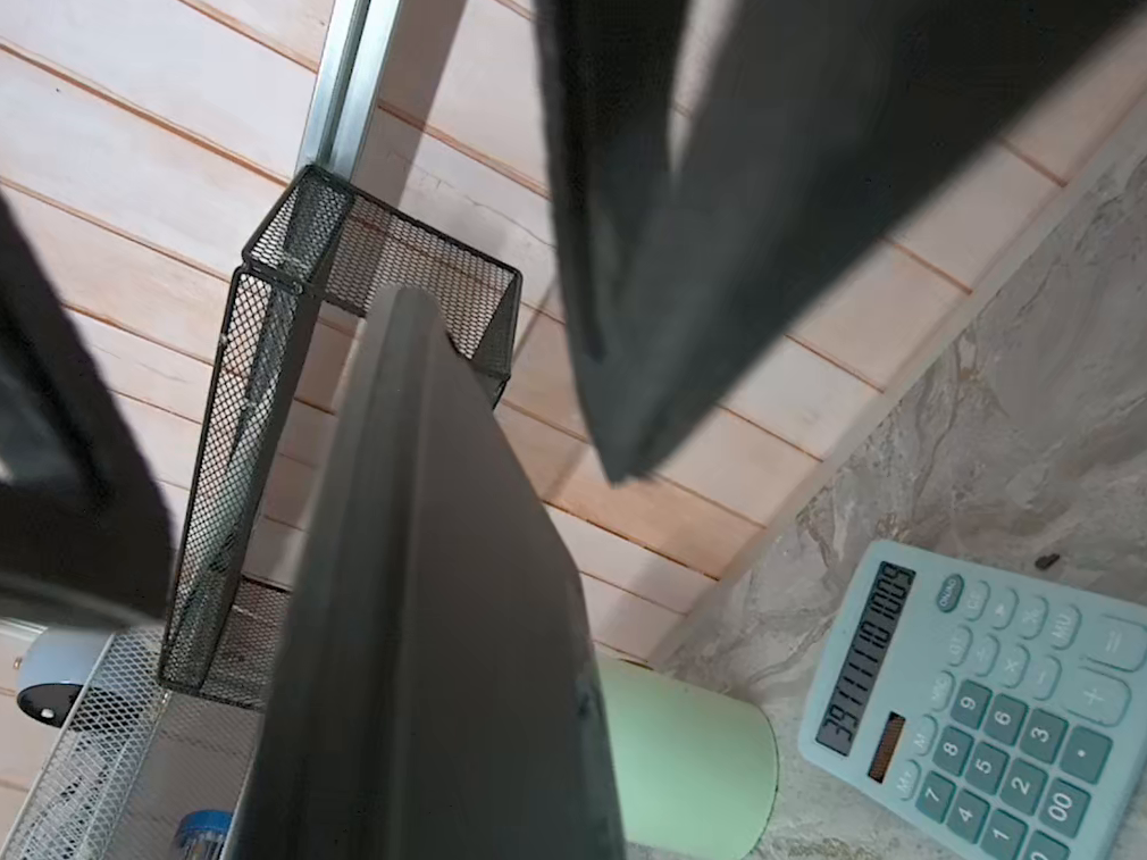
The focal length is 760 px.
Operator: The calculator @ <993, 684> width?
Options: 27.4 centimetres | 14.7 centimetres | 51.1 centimetres
Robot: 14.7 centimetres
Operator: Can you tell how far the calculator @ <993, 684> is from the camera?
Options: 33.4 centimetres | 23.0 centimetres | 48.4 centimetres | 15.9 centimetres
Robot: 33.4 centimetres
